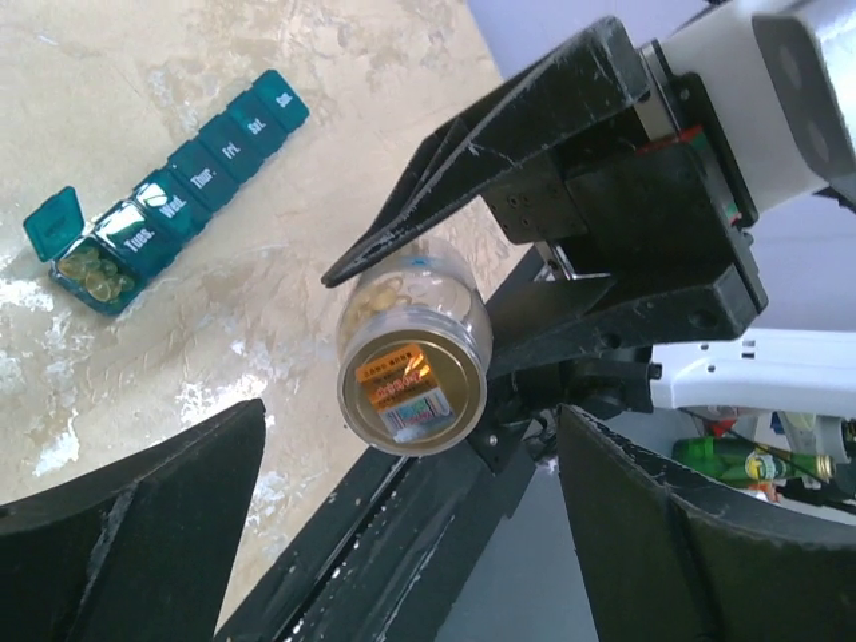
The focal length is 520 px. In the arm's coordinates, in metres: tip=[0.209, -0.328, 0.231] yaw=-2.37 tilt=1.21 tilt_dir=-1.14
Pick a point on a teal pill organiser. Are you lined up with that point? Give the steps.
Teal pill organiser: at (189, 194)
Spot straight below the gripper: (407, 411)
Gap right in the picture ≈ -0.012 m
Gap up in the picture ≈ 0.137 m
Picture right, in the arm's axes = (cos(yaw), sin(yaw)) = (cos(-2.37), sin(-2.37)) = (-0.717, -0.697)
Picture up, in the arm's axes = (-sin(yaw), cos(yaw)) = (0.697, -0.717)
Move = gap right * picture right + gap up * picture up = -0.012 * (-0.717, -0.697) + 0.137 * (0.697, -0.717) = (0.104, -0.090) m
Target = tip + move = (0.209, -0.328) + (0.104, -0.090) = (0.313, -0.418) m
Length of the move = sqrt(0.104^2 + (-0.090)^2) = 0.138 m
Lined up (within 0.02 m)? 0.138 >= 0.02, so no
